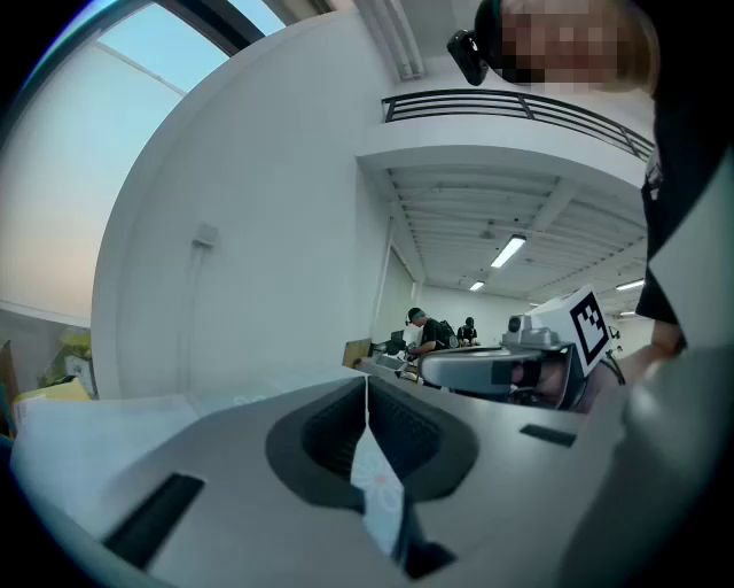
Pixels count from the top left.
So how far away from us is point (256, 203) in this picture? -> Its depth is about 666 mm.
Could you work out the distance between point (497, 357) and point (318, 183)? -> 1220 mm or so.
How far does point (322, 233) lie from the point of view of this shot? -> About 1116 mm from the camera.
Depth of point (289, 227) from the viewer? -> It's about 869 mm away.
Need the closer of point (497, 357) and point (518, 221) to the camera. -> Point (497, 357) is closer.
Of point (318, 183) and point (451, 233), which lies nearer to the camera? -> Point (318, 183) is closest.
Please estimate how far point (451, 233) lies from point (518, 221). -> I'd say 1037 mm.
